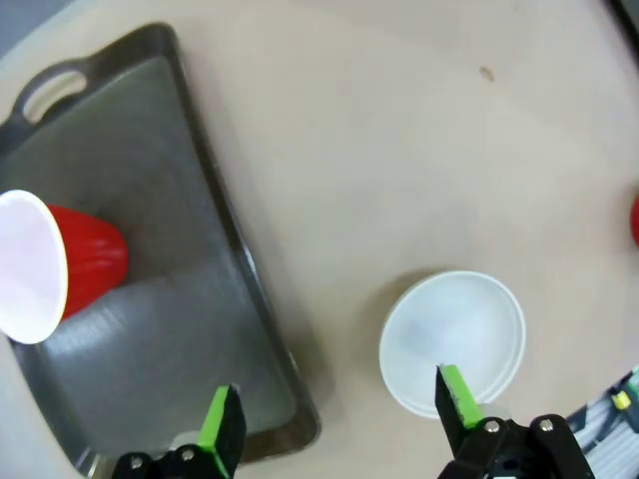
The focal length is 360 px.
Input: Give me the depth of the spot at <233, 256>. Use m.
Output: 0.281m.
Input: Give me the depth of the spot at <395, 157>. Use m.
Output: 0.280m.
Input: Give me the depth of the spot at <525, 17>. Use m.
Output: 0.272m.
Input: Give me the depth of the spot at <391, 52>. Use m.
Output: 0.275m.
